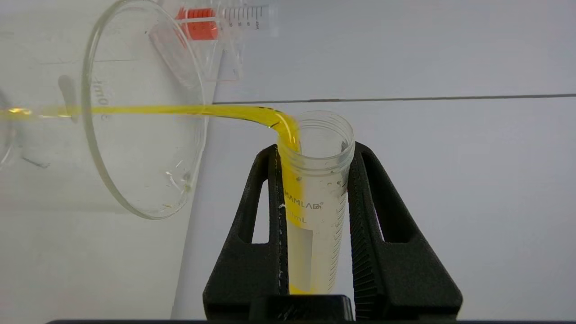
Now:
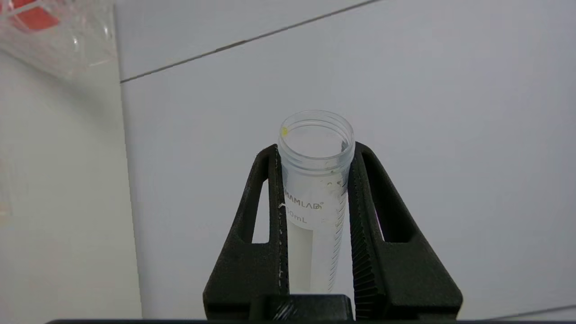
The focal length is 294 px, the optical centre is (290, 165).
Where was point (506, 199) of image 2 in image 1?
out of view
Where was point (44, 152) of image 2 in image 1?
[152, 143]
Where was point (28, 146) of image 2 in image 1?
[144, 132]
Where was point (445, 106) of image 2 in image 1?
[522, 207]
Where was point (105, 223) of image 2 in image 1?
[169, 229]
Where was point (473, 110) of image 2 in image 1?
[550, 217]
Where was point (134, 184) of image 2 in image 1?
[196, 199]
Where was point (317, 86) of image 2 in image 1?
[399, 156]
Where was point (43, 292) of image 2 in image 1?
[112, 282]
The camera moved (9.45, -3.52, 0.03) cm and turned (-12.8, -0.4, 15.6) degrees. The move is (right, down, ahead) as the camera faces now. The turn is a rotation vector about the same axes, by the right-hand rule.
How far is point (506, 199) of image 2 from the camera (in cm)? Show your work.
Same point in image 1: out of view, so can't triangulate
Depth by eye ≈ 31.8 cm
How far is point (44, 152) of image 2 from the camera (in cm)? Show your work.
Same point in image 1: (152, 143)
Lens distortion: small
Without the rotation = (152, 143) rotated by (12.8, 0.4, -15.6) degrees = (141, 115)
Parallax in x = 141 − 44 = 97 px
Pixels from centre = 141 − 290 = -149 px
Depth = (focal length × move right − pixels from centre × move ahead) ÷ parallax = (294 × 9.45 − (-149) × 0.03) ÷ 97 = (2778.3 − (-4.47)) ÷ 97 = 2782.77 ÷ 97 = 28.7 cm
